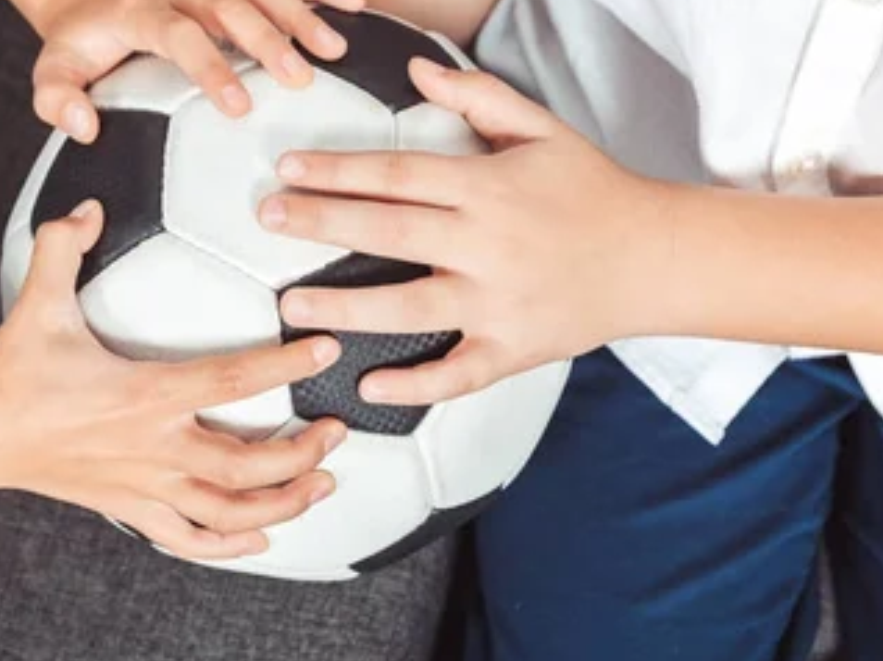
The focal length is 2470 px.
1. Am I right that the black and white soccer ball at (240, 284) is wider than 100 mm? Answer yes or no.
yes
